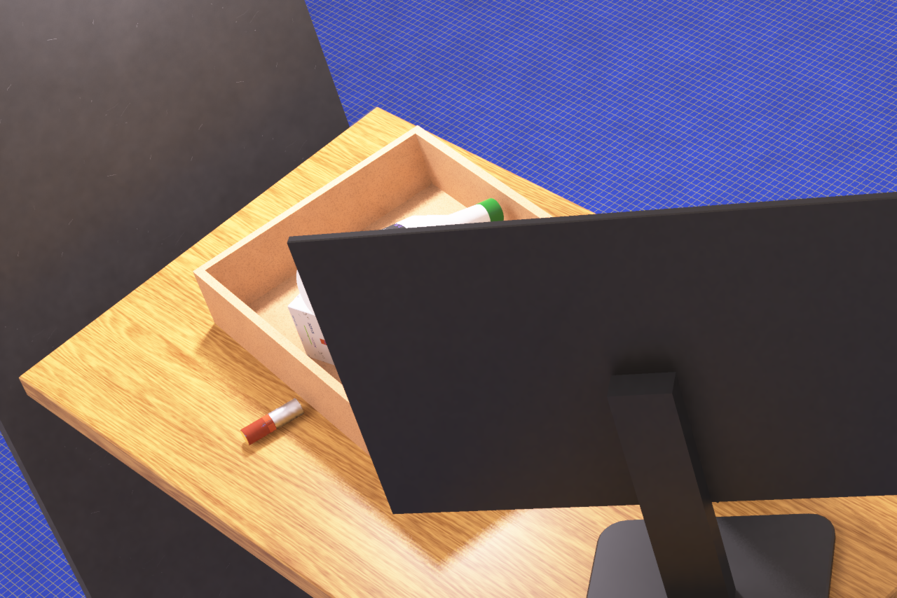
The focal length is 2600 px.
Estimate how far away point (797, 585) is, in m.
2.295
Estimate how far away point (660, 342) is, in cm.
212.2
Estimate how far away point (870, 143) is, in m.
4.046
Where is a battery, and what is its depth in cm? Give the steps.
Position in the image: (272, 421)
Edges: (243, 438), (301, 404)
Apparent size = √((301 - 243)² + (438 - 404)²) = 67 px
True size ≈ 6.7 cm
Depth = focal length · true size / apparent size = 2600 · 6.7 / 67 = 260.0 cm
